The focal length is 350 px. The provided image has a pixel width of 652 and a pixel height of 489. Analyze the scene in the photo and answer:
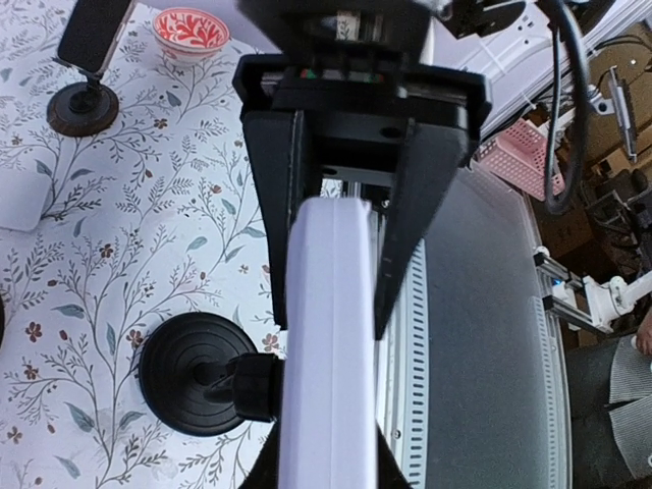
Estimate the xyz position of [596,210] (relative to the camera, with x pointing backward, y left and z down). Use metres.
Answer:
(-2.837, -2.848, -0.306)

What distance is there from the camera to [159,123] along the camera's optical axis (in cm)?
38.0

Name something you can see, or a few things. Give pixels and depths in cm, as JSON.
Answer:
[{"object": "red patterned bowl", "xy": [191, 29], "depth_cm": 44.3}, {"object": "pink basket", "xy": [514, 157], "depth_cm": 71.9}]

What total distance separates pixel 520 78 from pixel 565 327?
58.2 centimetres

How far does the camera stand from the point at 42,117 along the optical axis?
0.981 feet

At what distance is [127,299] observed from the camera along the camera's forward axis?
0.921 feet

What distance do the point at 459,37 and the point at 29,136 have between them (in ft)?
1.405

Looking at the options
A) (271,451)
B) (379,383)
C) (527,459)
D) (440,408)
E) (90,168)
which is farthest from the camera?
(527,459)

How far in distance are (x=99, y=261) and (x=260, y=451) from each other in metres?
0.293

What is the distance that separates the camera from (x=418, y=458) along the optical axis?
344mm

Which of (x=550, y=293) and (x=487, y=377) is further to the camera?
(x=550, y=293)

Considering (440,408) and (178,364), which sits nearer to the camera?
(178,364)

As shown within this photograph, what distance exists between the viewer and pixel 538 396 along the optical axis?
1.663 feet

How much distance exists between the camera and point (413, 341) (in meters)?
0.421

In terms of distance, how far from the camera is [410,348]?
1.358 ft

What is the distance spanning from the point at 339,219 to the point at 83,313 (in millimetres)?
299

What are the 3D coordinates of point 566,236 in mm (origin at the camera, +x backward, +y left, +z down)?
(-2251, -1902, -23)

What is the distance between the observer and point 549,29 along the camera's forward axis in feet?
0.971
